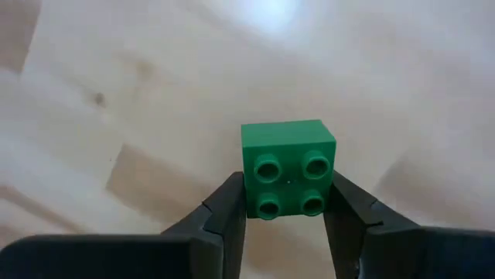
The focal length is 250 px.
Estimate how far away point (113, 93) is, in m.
0.152
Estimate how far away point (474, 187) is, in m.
0.148
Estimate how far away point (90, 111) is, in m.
0.156
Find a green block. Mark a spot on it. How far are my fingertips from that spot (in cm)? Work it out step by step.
Where the fingertips would meet: at (274, 183), depth ≈ 10.9 cm
Green block: at (289, 148), depth ≈ 8.0 cm
Forward = object depth − fingertip depth = 8.0 − 10.9 = -2.9 cm
Right of the fingertips ≈ 0.2 cm
Down from the fingertips ≈ -1.6 cm
Straight-line distance = √(forward² + right² + down²) = √((-2.9)² + 0.2² + (-1.6)²) = 3.3 cm
